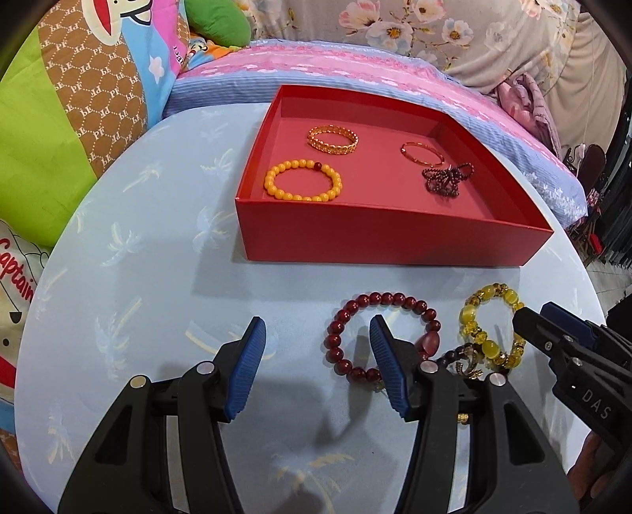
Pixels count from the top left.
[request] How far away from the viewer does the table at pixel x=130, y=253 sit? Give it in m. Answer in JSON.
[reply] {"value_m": 0.140}
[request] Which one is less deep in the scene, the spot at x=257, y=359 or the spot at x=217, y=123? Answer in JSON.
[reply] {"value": "spot at x=257, y=359"}
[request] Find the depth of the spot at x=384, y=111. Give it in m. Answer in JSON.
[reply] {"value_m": 0.279}
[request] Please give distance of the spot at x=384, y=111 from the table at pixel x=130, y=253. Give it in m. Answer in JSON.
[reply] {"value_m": 0.330}
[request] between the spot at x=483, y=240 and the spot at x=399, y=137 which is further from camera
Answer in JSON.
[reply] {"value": "spot at x=399, y=137"}
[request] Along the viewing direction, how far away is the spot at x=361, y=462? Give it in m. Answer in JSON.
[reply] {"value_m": 0.086}
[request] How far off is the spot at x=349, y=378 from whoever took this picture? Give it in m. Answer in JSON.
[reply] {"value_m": 0.113}
